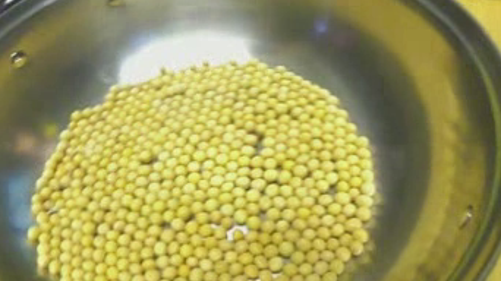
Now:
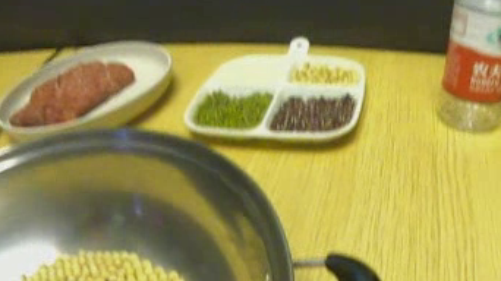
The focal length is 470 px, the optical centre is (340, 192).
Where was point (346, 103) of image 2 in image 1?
out of view
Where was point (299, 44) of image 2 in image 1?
out of view
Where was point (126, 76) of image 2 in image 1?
out of view
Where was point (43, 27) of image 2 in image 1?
out of view
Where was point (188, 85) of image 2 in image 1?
out of view
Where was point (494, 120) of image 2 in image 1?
out of view
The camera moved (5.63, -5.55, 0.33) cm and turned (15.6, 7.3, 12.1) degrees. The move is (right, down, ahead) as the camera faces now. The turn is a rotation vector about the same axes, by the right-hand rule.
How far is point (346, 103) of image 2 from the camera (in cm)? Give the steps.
In image 1: out of view, so can't triangulate
Estimated depth ≈ 42.7 cm
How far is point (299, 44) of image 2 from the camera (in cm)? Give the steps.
In image 1: out of view, so can't triangulate
Estimated depth ≈ 52.3 cm
